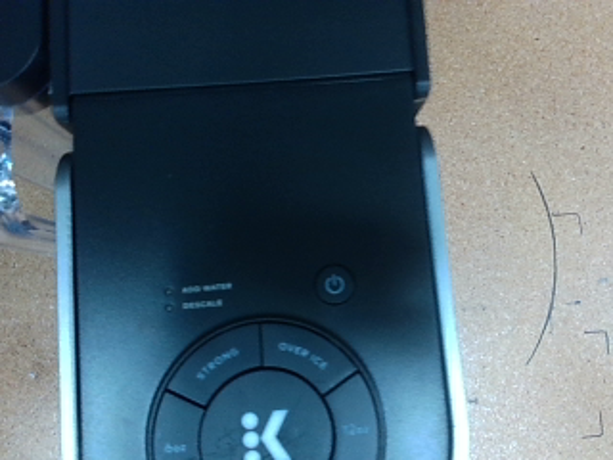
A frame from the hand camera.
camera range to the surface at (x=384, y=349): 17.5 centimetres
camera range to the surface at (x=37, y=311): 47.4 centimetres
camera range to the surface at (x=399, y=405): 17.4 centimetres
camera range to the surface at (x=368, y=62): 18.6 centimetres
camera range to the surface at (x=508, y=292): 48.5 centimetres
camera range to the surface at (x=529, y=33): 51.1 centimetres
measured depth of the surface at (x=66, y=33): 18.6 centimetres
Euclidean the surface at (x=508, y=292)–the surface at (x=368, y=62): 34.7 centimetres
